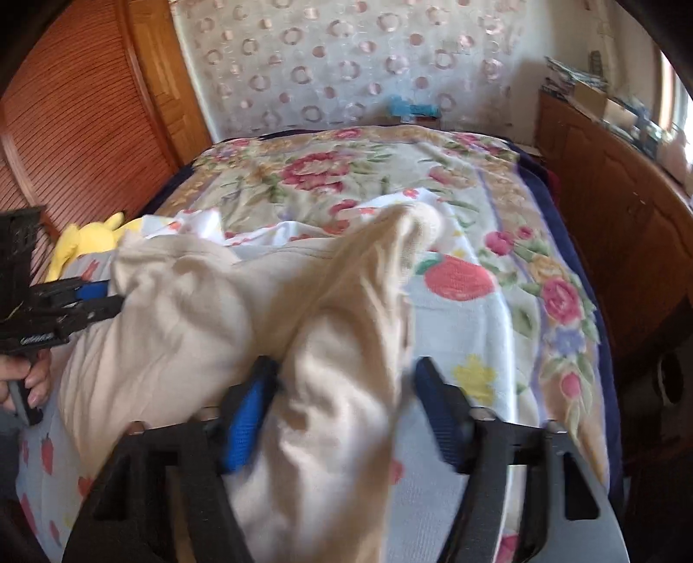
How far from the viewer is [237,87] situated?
140.0 cm

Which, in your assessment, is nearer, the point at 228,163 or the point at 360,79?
the point at 228,163

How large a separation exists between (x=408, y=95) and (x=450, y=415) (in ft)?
6.207

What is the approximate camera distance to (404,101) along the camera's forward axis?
1390mm

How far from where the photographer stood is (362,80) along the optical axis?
132.1 centimetres

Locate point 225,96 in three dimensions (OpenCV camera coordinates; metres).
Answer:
(-0.915, -1.510, 1.455)

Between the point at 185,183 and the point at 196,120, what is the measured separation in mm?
1123

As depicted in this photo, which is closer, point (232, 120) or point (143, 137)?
point (143, 137)

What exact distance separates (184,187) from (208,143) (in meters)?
1.185

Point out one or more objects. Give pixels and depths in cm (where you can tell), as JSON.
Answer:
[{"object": "wooden wardrobe", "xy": [78, 130]}, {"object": "circle-pattern curtain", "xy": [347, 65], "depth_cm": 124.3}, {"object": "yellow plush toy", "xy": [87, 243]}]

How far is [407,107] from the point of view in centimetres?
140.4

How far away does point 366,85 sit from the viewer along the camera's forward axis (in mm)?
1347

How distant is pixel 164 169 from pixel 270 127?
1.006 meters

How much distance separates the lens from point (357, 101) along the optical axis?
145.7cm

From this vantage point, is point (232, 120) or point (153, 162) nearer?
point (153, 162)

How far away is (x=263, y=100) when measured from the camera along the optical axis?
1495mm

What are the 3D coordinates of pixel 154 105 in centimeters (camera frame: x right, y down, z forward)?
(-89.9, -89.2, 76.2)

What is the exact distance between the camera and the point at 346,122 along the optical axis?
1590 mm
